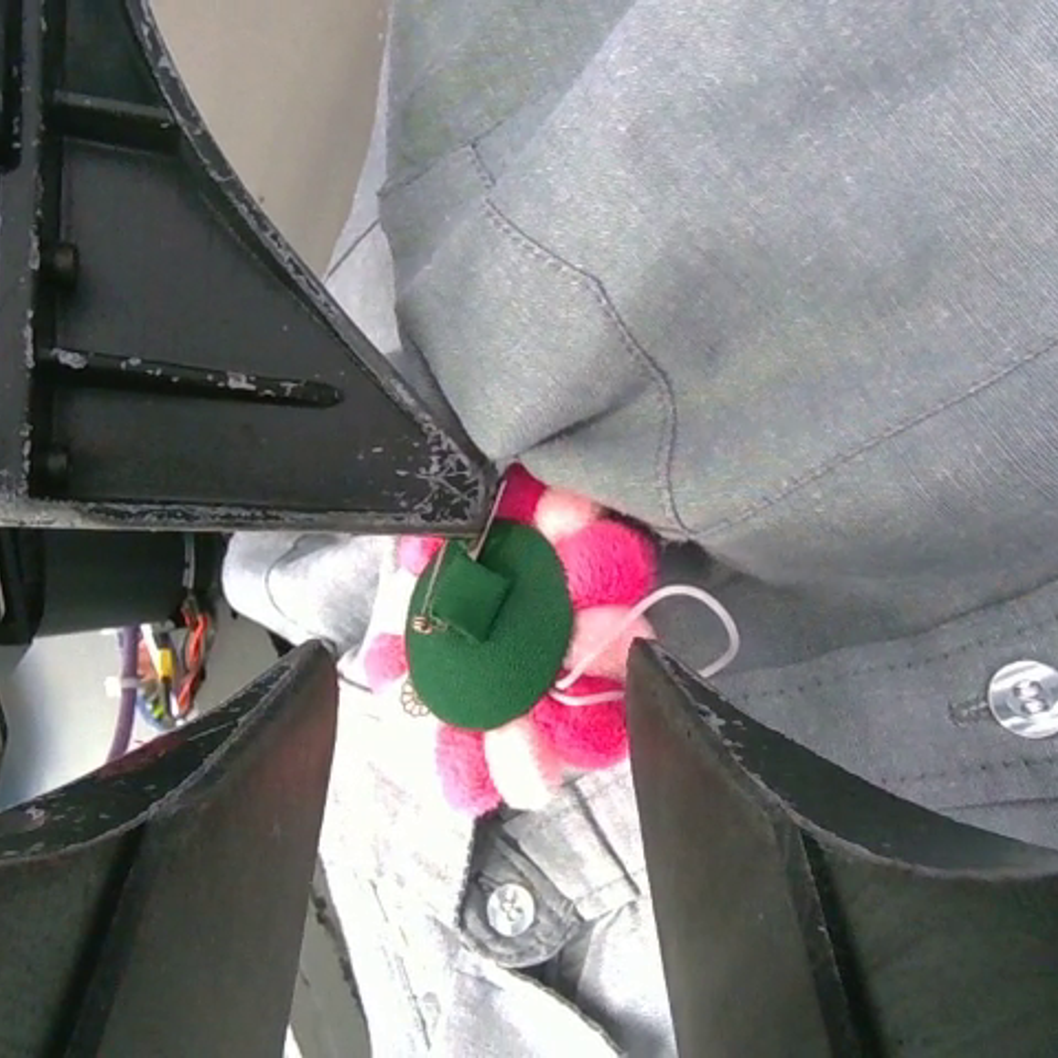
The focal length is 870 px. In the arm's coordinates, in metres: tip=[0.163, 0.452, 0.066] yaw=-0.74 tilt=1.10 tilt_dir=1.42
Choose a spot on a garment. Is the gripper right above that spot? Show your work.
Garment: at (814, 285)
Going straight down, the gripper lands at: (568, 640)
Offset right in the picture ≈ 0.040 m
Offset up in the picture ≈ 0.063 m
Picture right, in the arm's axes = (cos(yaw), sin(yaw)) = (cos(-0.74), sin(-0.74)) = (0.738, -0.674)
Picture up, in the arm's axes = (-sin(yaw), cos(yaw)) = (0.674, 0.738)
Move = offset right · picture right + offset up · picture up = 0.040 · (0.738, -0.674) + 0.063 · (0.674, 0.738) = (0.072, 0.020) m
New position = tip + move = (0.163, 0.452) + (0.072, 0.020) = (0.235, 0.472) m
Distance to move = √(0.072² + 0.020²) = 0.075 m
Lined up (within 0.02 m)? 0.075 ≥ 0.02, so no
